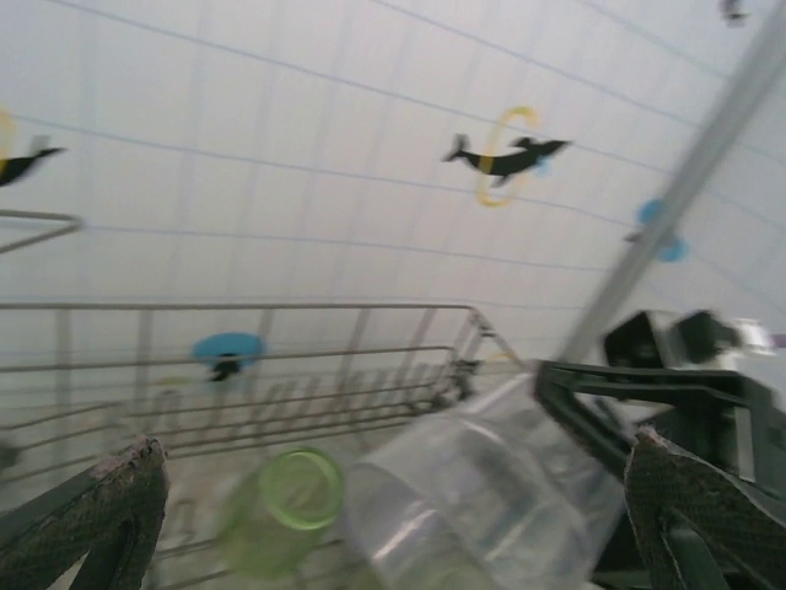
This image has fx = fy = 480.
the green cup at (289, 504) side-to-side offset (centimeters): left 8
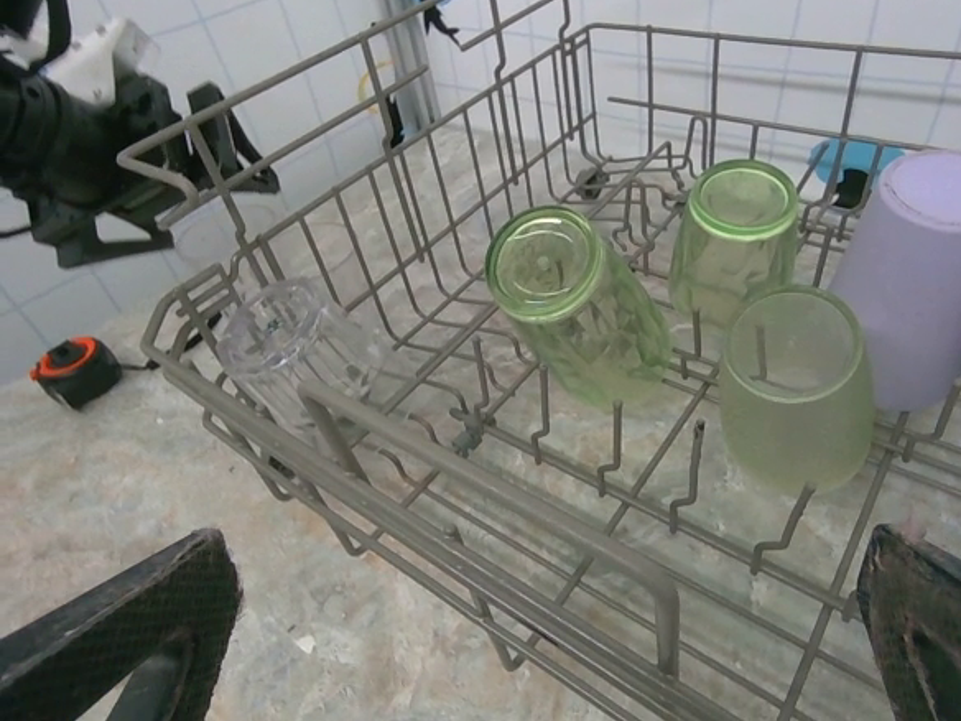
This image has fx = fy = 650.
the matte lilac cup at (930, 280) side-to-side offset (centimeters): right 19
